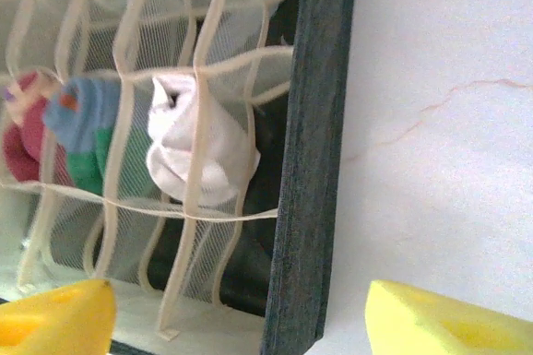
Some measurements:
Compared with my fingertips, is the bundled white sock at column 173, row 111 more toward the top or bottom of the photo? top
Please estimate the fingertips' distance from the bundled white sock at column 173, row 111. 0.142m
